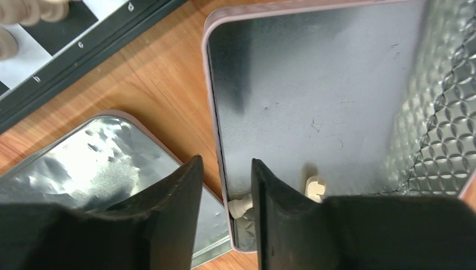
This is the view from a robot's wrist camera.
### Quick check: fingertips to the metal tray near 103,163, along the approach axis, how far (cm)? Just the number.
1.9

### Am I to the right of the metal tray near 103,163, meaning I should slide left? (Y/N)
Y.

